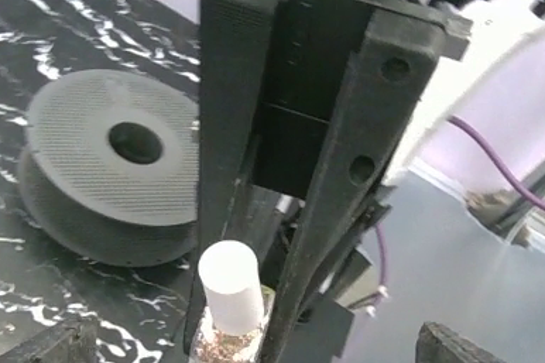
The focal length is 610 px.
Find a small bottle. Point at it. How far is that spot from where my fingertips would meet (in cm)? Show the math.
Where the fingertips would meet: at (251, 331), depth ≈ 14.9 cm
Small bottle: at (225, 348), depth ≈ 18.5 cm
Forward = object depth - fingertip depth = 18.5 - 14.9 = 3.6 cm
Right of the fingertips ≈ -0.9 cm
Down from the fingertips ≈ 0.9 cm
Distance = √(forward² + right² + down²) = √(3.6² + (-0.9)² + 0.9²) = 3.8 cm
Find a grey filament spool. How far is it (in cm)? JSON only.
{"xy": [108, 161], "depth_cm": 55.1}
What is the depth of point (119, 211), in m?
0.523
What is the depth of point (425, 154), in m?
0.888
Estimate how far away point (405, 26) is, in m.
0.168
